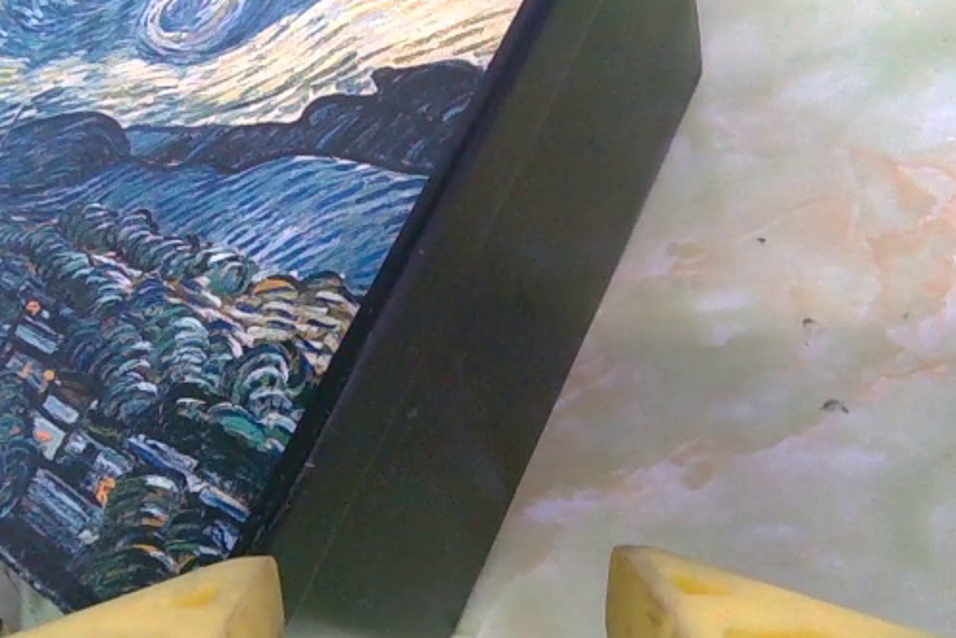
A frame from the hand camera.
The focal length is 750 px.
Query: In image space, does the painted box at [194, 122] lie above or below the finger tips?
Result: above
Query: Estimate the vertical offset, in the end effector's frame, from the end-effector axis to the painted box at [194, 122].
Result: up by 1.8 in
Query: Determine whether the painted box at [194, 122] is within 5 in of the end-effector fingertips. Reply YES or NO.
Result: YES
